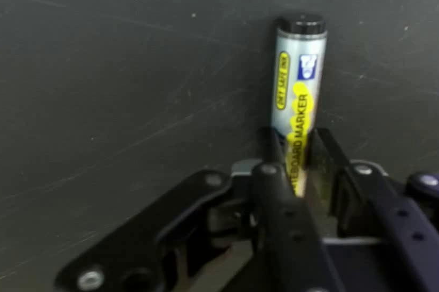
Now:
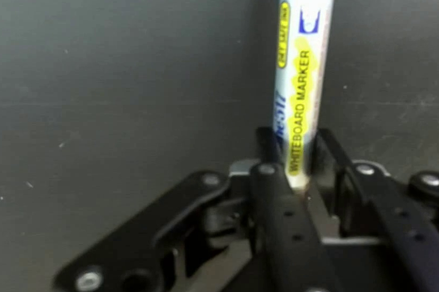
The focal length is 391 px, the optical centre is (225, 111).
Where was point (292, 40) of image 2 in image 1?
moved
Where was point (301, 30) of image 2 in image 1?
moved
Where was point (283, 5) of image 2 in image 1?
moved
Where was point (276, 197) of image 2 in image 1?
on the gripper
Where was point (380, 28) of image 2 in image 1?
out of view
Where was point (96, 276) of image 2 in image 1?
on the gripper
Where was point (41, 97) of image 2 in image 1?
out of view
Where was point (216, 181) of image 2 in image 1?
on the gripper
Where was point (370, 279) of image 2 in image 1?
on the gripper
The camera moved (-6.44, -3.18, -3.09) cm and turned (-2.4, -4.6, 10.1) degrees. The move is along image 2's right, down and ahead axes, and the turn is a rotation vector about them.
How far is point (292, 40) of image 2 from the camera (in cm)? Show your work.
Same point in image 1: it moved, so can't triangulate
Depth by eye ≈ 14.3 cm
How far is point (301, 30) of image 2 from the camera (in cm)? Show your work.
Same point in image 1: it moved, so can't triangulate
Depth by eye ≈ 14.0 cm
